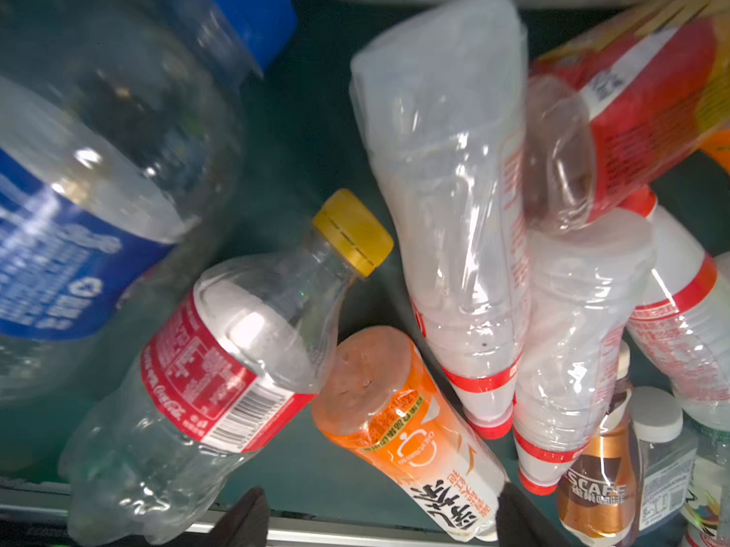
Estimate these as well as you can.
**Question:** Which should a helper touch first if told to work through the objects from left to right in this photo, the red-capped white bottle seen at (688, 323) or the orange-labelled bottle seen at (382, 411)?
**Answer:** the orange-labelled bottle

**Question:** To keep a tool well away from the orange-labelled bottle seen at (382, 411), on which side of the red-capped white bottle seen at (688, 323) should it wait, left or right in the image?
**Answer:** right

